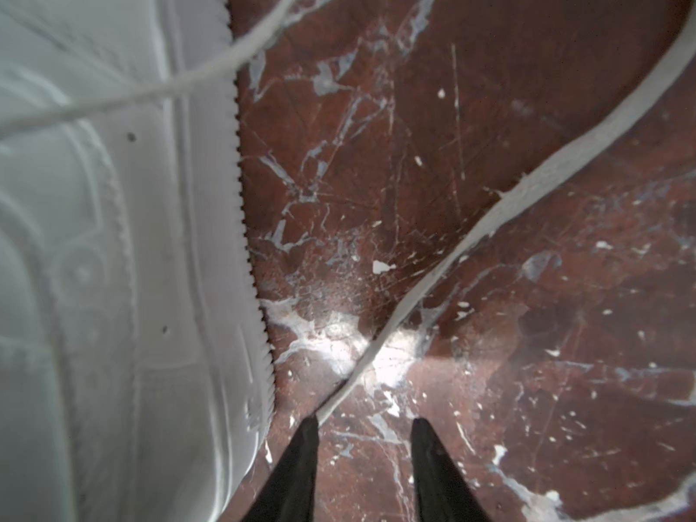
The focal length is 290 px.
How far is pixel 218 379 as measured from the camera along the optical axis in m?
0.096

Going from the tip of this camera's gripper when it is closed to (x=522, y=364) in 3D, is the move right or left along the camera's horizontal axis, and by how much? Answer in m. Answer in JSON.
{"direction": "right", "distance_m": 0.062}

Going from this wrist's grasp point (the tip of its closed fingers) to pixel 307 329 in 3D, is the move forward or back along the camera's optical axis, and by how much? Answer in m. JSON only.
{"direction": "forward", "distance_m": 0.029}

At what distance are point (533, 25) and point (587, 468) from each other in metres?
0.148

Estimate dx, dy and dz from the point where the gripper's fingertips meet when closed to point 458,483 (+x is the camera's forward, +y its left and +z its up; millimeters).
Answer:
(-29, -22, 4)

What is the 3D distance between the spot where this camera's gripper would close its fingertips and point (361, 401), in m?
0.035

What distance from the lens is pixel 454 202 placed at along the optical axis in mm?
95

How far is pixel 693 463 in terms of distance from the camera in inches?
4.00

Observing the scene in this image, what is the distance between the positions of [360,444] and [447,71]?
143 millimetres

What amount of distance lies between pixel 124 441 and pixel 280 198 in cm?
7.6

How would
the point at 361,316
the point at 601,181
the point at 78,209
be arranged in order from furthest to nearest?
the point at 361,316 > the point at 601,181 > the point at 78,209

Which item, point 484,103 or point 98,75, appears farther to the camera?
point 484,103

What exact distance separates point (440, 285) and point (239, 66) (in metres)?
0.097

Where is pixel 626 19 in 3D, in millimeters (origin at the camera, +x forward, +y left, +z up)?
(72, -71, 58)

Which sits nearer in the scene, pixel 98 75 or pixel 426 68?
pixel 98 75

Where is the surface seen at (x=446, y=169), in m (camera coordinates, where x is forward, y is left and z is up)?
(0.093, -0.032, 0.027)

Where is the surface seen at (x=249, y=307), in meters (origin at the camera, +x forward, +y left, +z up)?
(0.116, 0.038, -0.017)

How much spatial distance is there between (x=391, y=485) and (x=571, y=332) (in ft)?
0.342

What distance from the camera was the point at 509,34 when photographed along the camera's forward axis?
79 mm

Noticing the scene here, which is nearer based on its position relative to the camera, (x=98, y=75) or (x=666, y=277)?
(x=98, y=75)

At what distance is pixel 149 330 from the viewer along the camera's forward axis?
0.074m

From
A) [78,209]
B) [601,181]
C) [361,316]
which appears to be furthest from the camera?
[361,316]

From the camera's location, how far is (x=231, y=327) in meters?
0.103

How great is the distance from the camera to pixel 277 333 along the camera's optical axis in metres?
0.127

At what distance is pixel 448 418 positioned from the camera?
0.121m

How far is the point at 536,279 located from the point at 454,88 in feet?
0.206

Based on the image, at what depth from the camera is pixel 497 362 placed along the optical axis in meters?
0.108
